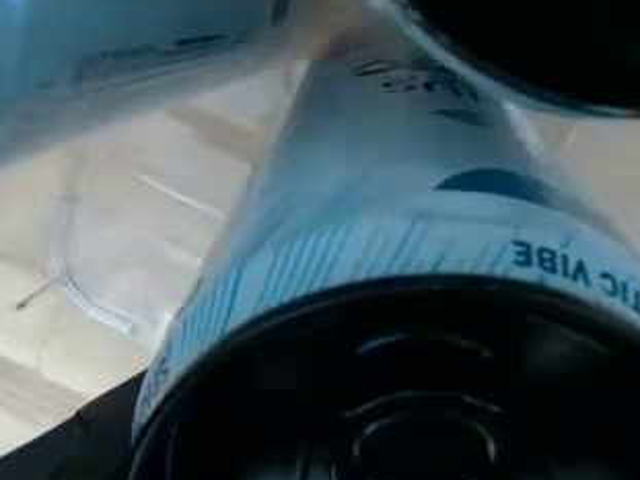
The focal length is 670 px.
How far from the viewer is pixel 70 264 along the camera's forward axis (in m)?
0.255

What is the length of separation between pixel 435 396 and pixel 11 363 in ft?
0.838

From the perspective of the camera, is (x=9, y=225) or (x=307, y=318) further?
(x=9, y=225)

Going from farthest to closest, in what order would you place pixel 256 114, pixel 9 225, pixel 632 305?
pixel 9 225 → pixel 256 114 → pixel 632 305

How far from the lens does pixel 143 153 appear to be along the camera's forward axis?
0.234 m

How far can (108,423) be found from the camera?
7.3 centimetres

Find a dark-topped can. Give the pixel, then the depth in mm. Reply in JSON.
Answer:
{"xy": [443, 460], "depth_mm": 68}

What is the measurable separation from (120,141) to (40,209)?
44 mm

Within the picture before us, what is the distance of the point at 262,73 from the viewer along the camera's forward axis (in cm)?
21.5

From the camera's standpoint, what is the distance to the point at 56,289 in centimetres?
26.1

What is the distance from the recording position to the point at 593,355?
6.2cm

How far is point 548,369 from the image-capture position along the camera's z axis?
0.064 m

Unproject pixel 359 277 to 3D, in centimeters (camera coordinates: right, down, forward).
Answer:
(0.4, 0.3, 6.1)

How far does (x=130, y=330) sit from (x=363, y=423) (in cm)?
20.8

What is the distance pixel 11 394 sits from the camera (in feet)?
0.929

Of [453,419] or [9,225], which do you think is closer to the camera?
[453,419]

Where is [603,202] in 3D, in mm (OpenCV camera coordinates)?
(90, -12, 209)
